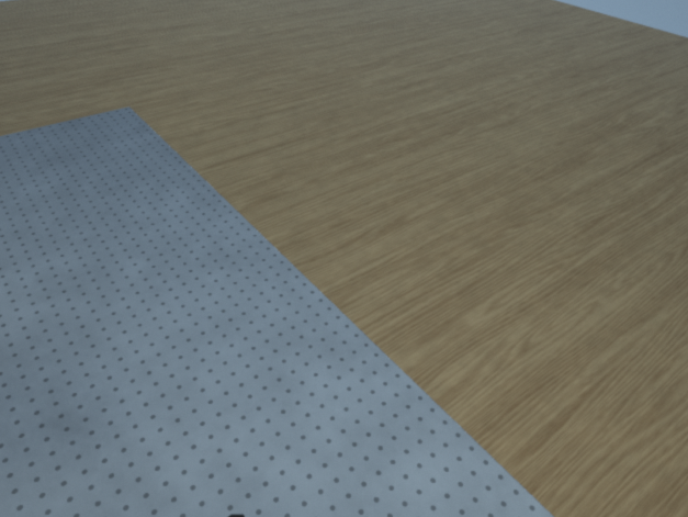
what depth is pixel (167, 157) at
Measure in metres. No need to be exact. Just the number.
0.8
Tell me the distance from the camera to pixel (281, 314). Measure in metres. No need to be exact. Just the number.
0.6
Taking 0.61 metres as the threshold, is pixel (527, 318) beyond it from the camera?
yes
Find the real distance, not the image one, between pixel (281, 314) and pixel (641, 372). Measure in metres. No need to be exact. Just the number.
1.2
Where along the depth axis is pixel (323, 172), counting from the camera? Measure in metres. No need to be exact. Just the number.
2.1
How far is pixel (606, 168) from me, looking through this camera? Measure in metres. No need to be exact. Just the number.
2.2
What's the camera's distance to pixel (416, 206)? Measure in metres. No need to be exact. Just the number.
1.9
How far from pixel (606, 168) is pixel (167, 157)? Measure in metres. No need to be exact. Just the number.
2.0
